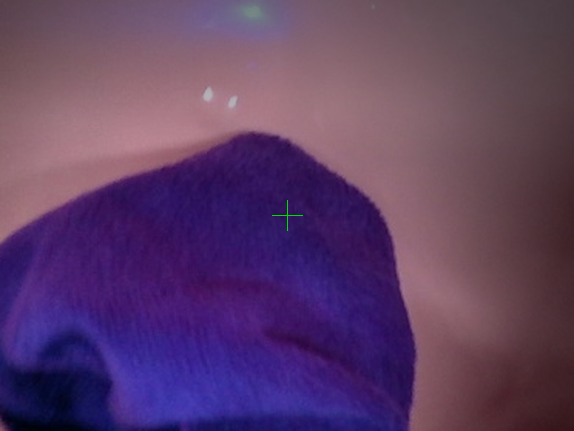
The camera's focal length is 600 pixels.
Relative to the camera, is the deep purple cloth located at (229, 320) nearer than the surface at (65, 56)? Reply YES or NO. YES
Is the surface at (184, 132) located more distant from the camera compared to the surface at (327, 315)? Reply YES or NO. YES
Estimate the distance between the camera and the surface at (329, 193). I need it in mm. 126
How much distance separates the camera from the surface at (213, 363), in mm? 98
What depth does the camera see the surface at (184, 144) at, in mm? 135
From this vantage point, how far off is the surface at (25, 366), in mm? 120
